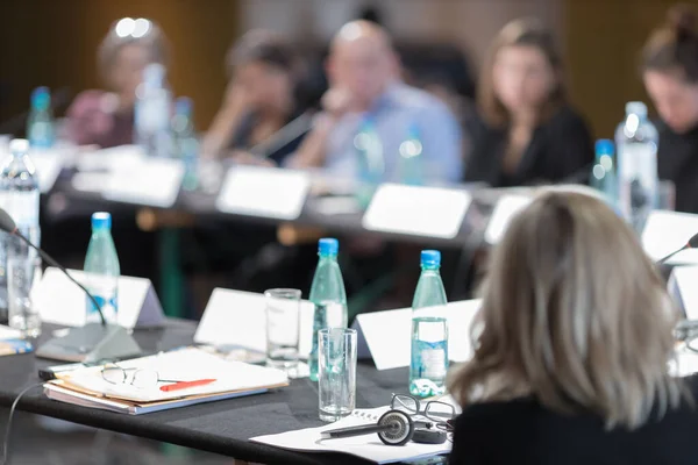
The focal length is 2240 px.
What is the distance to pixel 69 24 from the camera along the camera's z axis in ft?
53.9

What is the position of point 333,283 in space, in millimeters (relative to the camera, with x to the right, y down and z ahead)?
(-28, 90, 3980)

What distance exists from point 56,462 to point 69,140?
3.76 meters

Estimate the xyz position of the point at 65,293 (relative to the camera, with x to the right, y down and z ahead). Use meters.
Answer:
(-0.60, 0.13, 4.76)

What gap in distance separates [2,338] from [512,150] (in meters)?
3.87

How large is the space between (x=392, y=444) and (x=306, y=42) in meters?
12.0

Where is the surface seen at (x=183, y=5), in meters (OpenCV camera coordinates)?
(-1.15, -1.58, 15.56)

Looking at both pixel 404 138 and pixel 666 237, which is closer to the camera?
pixel 666 237

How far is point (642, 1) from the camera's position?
38.6ft

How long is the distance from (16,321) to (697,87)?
8.90ft

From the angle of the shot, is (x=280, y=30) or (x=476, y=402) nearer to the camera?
(x=476, y=402)

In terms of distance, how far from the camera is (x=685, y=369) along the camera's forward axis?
372cm

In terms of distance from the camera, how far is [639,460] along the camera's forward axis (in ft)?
8.51

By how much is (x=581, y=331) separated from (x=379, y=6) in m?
12.1

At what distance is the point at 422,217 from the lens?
6.62 meters

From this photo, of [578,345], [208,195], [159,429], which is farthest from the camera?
[208,195]

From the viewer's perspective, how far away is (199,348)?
4228 mm

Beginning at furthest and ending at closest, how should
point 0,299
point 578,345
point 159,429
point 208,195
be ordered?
point 208,195 → point 0,299 → point 159,429 → point 578,345

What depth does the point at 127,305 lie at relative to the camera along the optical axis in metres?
4.57

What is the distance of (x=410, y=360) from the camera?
395 centimetres

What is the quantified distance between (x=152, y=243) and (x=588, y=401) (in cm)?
709

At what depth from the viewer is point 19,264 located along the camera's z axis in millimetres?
4749

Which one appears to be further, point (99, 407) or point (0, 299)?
point (0, 299)
